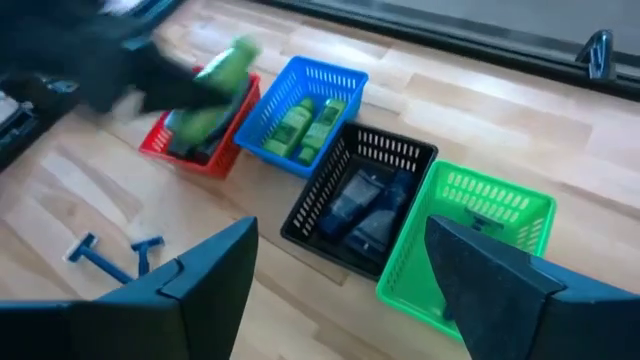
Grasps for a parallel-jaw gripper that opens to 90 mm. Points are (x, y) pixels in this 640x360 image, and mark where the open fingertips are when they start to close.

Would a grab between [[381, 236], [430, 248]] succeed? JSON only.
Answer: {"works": true}

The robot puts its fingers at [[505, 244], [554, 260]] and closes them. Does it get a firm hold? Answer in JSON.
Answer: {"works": true}

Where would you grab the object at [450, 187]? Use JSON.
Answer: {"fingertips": [[394, 227], [424, 239]]}

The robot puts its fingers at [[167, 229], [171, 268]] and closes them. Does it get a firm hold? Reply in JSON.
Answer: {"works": false, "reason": "misses"}

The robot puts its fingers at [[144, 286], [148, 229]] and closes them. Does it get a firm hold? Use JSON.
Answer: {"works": true}

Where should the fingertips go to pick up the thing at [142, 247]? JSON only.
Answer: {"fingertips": [[145, 229], [152, 285]]}

